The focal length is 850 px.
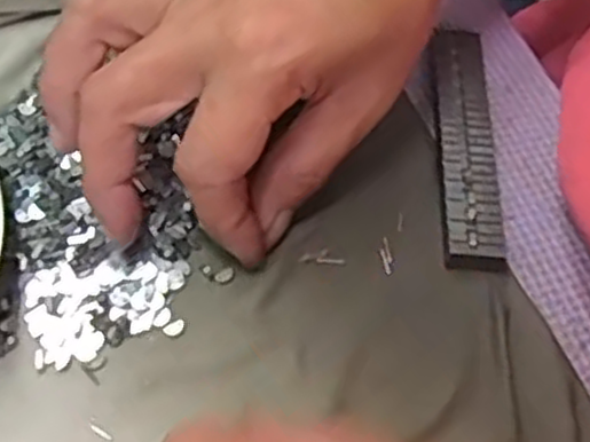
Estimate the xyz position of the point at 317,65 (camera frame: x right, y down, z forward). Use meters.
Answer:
(0.006, -0.044, 0.239)

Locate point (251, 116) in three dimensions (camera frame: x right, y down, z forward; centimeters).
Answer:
(-1.3, -3.0, 23.9)

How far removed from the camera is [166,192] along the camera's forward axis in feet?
0.946

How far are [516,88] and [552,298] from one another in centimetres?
8.8

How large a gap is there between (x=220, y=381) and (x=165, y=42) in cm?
10.2

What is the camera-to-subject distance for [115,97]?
241mm

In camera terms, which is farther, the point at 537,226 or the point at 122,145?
the point at 537,226

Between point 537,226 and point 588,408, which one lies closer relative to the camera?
point 588,408

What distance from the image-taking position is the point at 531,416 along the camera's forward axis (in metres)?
0.258

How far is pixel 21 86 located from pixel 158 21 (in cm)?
8.1

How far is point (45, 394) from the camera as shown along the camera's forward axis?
0.255 metres

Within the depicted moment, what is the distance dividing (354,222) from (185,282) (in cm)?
6.0

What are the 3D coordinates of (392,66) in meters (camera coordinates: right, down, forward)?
(0.030, -0.048, 0.261)

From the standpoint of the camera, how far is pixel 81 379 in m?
0.257

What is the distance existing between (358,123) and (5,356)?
5.14 inches

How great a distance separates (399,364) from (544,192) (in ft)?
0.282

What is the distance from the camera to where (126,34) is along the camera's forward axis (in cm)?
25.0

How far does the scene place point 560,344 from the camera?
0.278m

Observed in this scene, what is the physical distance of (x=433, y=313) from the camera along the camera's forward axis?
276 millimetres

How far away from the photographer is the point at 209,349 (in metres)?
0.265
